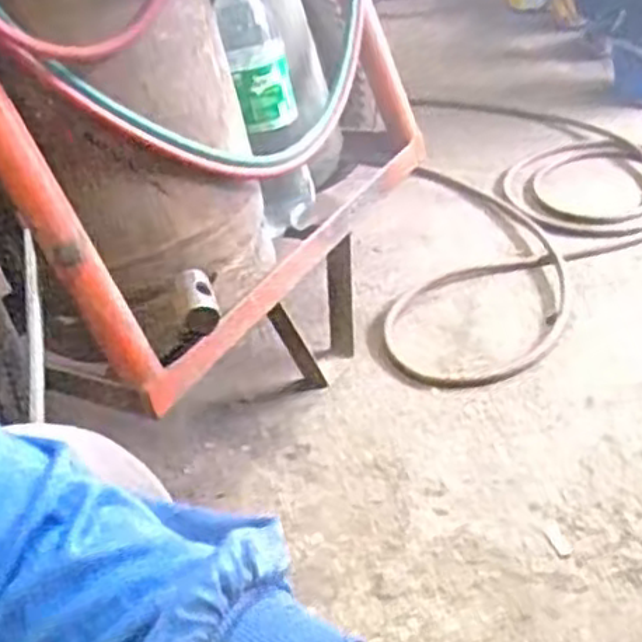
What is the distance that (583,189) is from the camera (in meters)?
1.512

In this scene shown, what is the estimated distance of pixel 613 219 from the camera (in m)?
1.430

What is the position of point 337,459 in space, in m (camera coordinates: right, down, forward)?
(0.020, 0.170, 1.059)

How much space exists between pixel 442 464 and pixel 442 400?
0.121 meters

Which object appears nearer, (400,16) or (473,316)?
(473,316)

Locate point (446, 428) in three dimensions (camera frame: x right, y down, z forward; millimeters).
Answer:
(158, 135, 1081)

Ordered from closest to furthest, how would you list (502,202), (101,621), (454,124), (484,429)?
(101,621), (484,429), (502,202), (454,124)

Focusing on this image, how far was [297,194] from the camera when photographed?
3.816 feet

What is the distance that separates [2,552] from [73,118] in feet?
2.035

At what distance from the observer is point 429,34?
2.415 meters

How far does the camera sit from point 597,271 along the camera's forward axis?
4.308 feet

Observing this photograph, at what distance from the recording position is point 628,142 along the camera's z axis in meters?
1.623

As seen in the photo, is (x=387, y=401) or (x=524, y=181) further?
(x=524, y=181)

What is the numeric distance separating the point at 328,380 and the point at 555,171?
689 millimetres

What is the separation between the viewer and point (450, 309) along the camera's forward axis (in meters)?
1.292

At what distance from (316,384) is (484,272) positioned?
36.8 centimetres

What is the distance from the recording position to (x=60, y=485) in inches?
10.93

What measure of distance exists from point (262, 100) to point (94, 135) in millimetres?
282

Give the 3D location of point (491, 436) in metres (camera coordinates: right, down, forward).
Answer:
(0.211, 0.143, 1.062)

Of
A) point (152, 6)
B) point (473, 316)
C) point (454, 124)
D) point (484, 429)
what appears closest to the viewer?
point (152, 6)

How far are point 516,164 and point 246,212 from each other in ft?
2.596

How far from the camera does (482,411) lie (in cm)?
110.0

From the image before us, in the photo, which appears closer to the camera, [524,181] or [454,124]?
[524,181]
